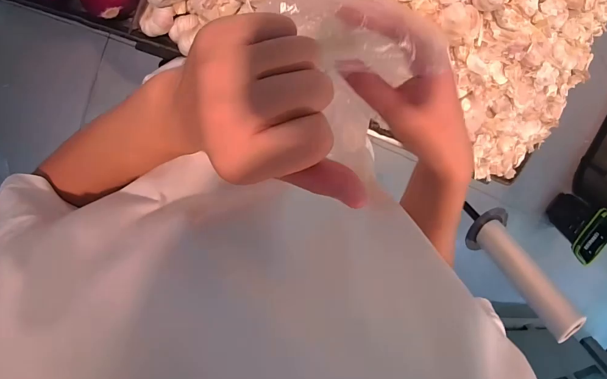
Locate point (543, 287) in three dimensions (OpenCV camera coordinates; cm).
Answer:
(43.5, 18.7, 57.0)

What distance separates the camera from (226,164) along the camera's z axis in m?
0.171

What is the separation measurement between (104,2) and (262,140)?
0.352m

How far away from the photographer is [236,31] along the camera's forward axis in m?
0.166

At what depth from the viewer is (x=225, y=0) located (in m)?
0.382

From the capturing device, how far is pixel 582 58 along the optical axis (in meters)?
0.533

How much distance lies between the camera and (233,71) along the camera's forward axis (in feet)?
0.539

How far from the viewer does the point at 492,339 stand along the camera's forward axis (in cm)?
24.4

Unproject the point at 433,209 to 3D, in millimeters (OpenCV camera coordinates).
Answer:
(125, 19, 347)

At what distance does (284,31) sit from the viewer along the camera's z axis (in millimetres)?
177

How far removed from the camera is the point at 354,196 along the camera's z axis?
0.608 ft

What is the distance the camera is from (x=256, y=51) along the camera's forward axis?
0.552 feet

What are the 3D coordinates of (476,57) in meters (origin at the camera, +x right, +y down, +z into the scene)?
(0.235, -0.182, 0.454)
